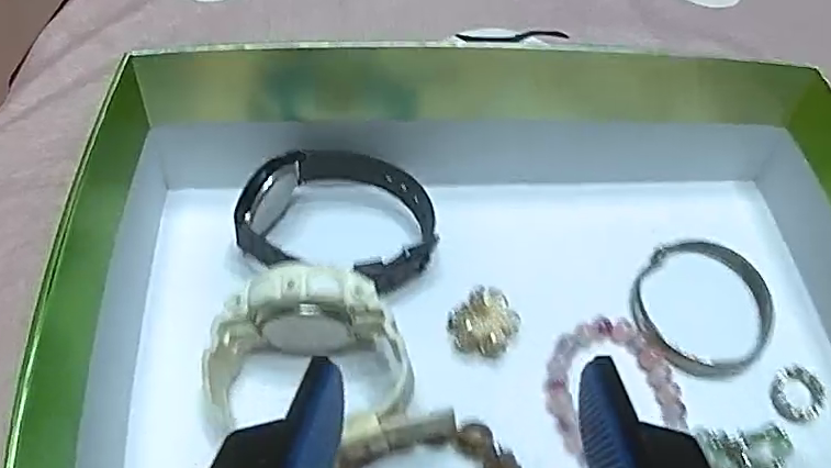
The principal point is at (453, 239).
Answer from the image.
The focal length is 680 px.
Q1. Give the position of the gold brooch in the camera frame (x right, y down, z forward), in centimeters.
A1. (0.9, 4.1, 22.9)

